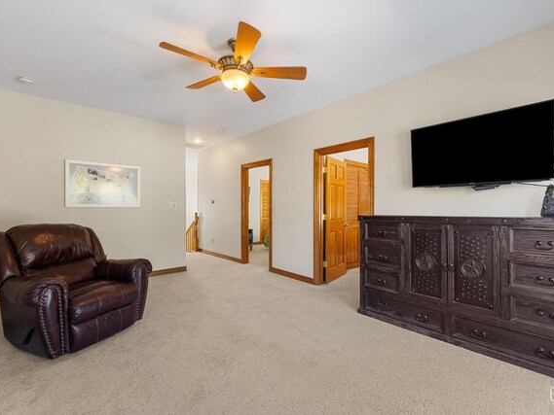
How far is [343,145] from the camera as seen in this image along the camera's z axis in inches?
149

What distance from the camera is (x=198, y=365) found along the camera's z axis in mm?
2021

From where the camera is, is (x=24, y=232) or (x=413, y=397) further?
(x=24, y=232)

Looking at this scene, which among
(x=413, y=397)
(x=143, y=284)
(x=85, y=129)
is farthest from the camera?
(x=85, y=129)

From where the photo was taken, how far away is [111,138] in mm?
4286

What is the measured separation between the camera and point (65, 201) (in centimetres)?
389

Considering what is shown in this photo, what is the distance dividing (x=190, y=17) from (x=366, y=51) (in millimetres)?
1592

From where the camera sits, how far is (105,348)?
7.43ft

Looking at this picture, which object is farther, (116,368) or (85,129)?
(85,129)

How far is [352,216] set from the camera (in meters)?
4.97

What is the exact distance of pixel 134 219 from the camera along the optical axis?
14.7ft

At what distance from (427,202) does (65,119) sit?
4.87 metres

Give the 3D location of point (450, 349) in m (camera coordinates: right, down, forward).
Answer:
(1.43, 1.17, 2.26)

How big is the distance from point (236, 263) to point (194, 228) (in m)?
2.20

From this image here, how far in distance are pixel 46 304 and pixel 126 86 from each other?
8.44ft

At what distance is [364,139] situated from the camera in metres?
3.51

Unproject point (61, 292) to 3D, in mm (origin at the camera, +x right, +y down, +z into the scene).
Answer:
(-1646, 648, 2095)

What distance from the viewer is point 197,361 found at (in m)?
2.09

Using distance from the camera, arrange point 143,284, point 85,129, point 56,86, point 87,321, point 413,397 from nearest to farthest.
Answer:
point 413,397
point 87,321
point 143,284
point 56,86
point 85,129

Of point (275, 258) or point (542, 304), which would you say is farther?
point (275, 258)

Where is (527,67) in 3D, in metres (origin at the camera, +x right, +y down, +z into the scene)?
(2.12, -1.19, 2.33)

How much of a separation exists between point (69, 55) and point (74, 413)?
3.01m

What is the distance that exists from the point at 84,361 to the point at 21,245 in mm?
1267
